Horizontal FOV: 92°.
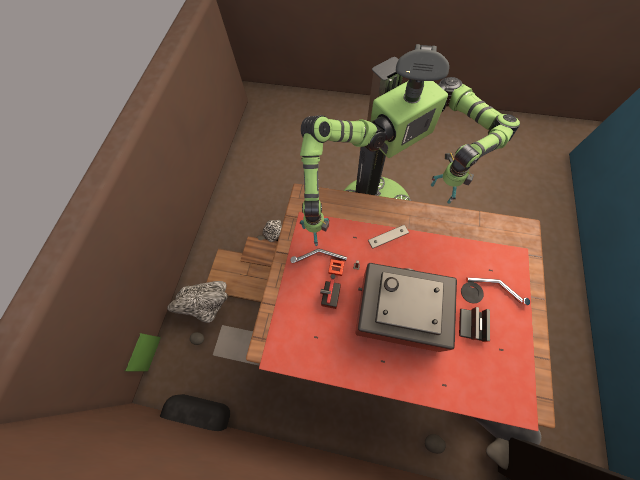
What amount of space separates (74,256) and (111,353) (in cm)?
63.8

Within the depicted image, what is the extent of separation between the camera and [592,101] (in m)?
2.52

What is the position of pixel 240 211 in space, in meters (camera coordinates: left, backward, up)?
(0.636, -2.490, 0.228)

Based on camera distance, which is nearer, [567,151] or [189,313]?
[189,313]

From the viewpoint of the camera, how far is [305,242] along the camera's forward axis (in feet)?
4.95

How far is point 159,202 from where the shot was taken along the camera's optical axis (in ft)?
6.20

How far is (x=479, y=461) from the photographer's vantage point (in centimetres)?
178.6

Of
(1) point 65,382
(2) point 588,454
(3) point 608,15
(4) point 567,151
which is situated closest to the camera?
(1) point 65,382

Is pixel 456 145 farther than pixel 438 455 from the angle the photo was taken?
Yes

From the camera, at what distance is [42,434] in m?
1.17

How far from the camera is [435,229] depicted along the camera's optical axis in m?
1.51

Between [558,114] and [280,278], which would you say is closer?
[280,278]

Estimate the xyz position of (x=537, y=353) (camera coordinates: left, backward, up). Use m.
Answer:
(-0.894, -1.279, -0.466)

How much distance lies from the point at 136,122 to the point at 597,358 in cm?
303.0

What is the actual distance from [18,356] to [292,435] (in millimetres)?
1407

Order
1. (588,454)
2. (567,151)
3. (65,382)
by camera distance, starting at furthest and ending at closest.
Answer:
(567,151), (588,454), (65,382)

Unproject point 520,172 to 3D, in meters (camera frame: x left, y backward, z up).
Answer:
(-1.624, -2.521, 0.547)

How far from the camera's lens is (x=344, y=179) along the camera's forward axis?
256.6cm

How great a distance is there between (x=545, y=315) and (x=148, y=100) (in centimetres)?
222.2

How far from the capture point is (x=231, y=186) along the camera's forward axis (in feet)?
8.48

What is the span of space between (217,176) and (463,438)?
8.207 ft

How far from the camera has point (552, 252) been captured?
7.379 feet

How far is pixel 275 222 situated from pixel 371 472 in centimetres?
161.5
